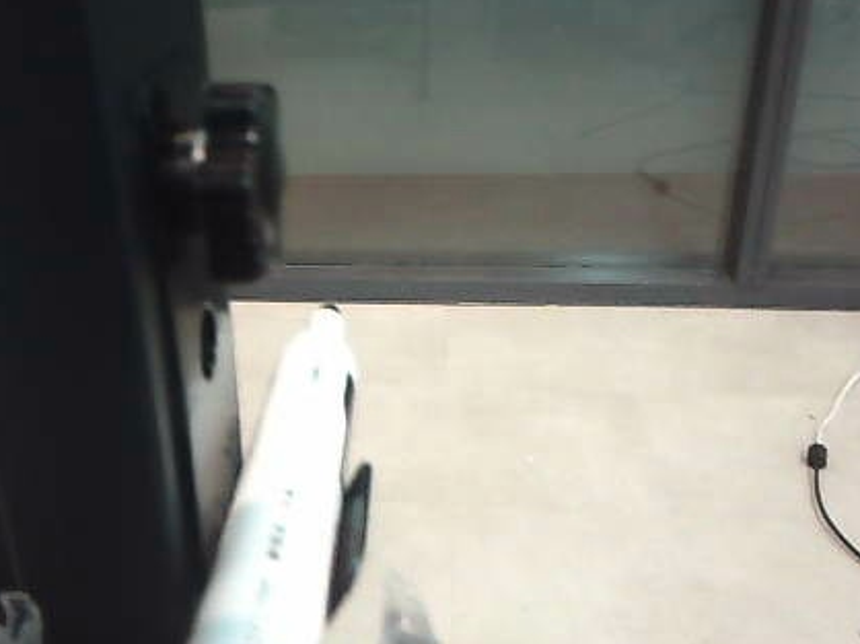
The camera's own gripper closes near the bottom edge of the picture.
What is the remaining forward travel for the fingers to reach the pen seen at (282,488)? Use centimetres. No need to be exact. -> The pen seen at (282,488) is 3 centimetres ahead.
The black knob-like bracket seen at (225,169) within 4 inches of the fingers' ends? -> yes
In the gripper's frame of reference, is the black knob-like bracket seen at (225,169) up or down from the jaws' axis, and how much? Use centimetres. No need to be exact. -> Move 4 centimetres up.
